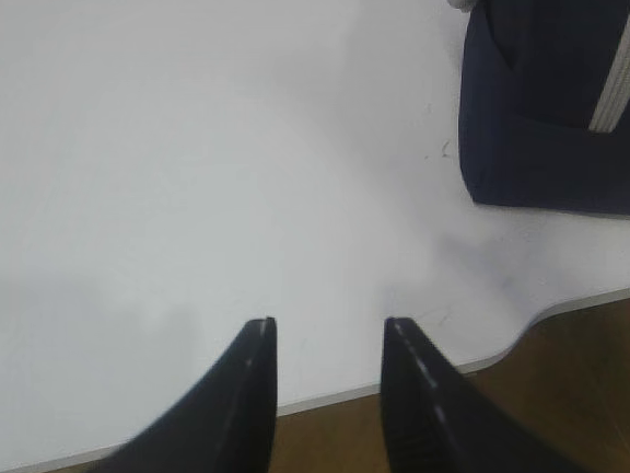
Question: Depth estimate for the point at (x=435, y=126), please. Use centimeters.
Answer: Depth: 46 centimeters.

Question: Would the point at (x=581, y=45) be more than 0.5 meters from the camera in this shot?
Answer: nope

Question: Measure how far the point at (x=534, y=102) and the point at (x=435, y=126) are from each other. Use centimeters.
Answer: My estimate is 12 centimeters.

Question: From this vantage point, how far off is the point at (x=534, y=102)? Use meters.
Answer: It's roughly 0.34 meters from the lens.

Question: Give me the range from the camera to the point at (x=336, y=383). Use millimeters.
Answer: I'd estimate 360 millimeters.

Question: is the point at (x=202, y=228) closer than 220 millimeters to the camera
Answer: nope

